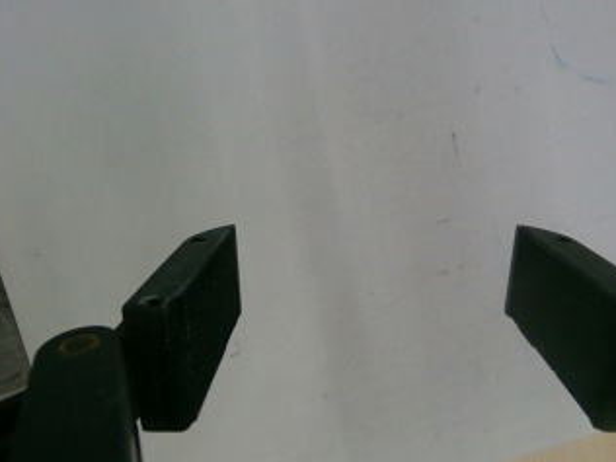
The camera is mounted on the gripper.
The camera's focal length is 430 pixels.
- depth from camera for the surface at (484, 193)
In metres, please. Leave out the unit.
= 0.220
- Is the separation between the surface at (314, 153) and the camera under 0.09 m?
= No
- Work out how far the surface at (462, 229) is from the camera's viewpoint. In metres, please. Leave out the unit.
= 0.221
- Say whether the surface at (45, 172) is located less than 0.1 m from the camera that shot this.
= No
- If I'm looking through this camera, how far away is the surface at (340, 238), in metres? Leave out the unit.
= 0.219
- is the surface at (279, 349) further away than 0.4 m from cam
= No
